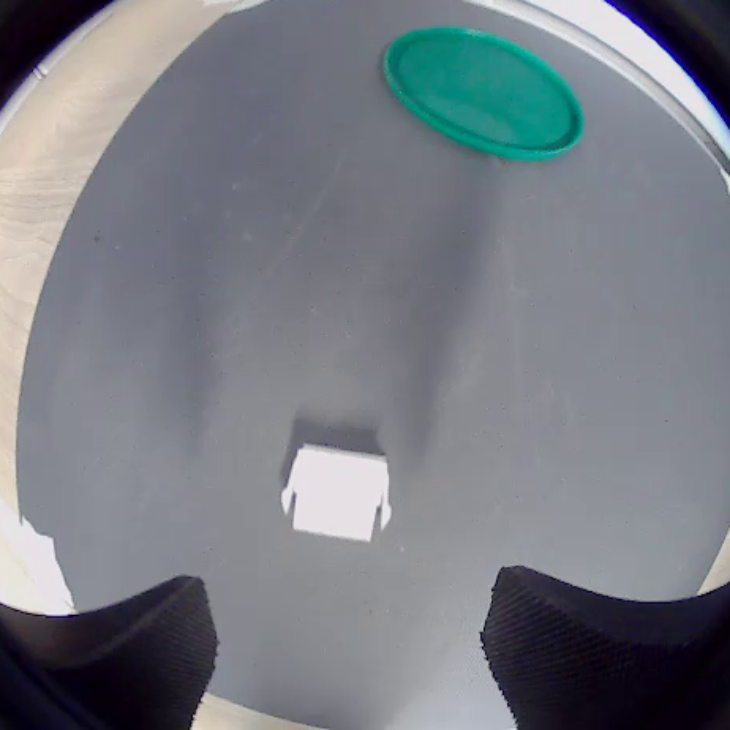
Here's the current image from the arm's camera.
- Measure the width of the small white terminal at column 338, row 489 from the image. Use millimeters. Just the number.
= 29
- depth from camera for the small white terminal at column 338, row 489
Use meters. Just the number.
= 0.121
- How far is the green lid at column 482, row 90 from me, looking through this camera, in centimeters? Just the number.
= 13.7
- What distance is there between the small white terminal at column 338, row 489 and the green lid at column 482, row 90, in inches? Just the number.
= 6.1
